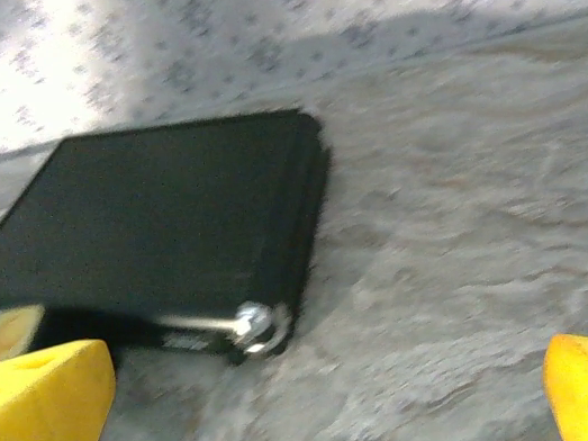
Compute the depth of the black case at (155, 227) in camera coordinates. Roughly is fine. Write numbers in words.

thirty-four centimetres

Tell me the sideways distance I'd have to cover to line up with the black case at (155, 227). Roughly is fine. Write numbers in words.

left: thirteen centimetres

